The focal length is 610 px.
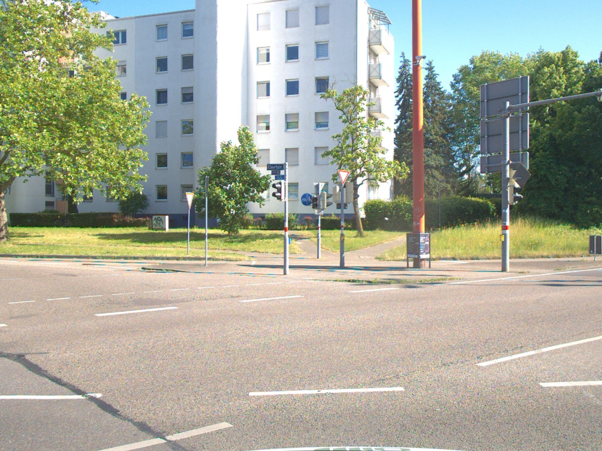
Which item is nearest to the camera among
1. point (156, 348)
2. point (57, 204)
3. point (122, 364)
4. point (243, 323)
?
point (122, 364)

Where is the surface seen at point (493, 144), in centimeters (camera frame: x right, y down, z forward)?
(702, -280, 2185)

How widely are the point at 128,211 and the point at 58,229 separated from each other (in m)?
5.95

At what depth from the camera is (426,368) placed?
663 cm

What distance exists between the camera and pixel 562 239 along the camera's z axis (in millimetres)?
34899

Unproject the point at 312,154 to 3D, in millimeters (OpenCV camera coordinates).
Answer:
(933, -5610, 50338)

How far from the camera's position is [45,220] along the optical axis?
177 ft

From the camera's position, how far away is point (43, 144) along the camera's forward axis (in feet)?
103

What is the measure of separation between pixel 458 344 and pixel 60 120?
31.6 m

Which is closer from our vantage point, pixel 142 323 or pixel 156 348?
pixel 156 348

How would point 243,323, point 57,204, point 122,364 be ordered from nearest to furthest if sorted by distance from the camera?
point 122,364, point 243,323, point 57,204

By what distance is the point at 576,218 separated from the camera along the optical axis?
38.5 metres

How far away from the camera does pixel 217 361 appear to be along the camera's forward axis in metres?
7.24

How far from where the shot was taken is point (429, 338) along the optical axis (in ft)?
27.5

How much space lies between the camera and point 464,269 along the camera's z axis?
848 inches

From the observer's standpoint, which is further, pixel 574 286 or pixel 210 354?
pixel 574 286

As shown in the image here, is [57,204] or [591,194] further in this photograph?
[57,204]

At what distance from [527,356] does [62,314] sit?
27.8ft

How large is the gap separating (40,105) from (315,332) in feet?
93.4

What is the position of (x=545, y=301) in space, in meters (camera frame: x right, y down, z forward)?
(5.09, 1.51, 12.42)

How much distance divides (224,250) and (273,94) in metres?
20.3

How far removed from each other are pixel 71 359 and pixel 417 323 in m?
5.18

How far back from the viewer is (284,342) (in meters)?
8.46
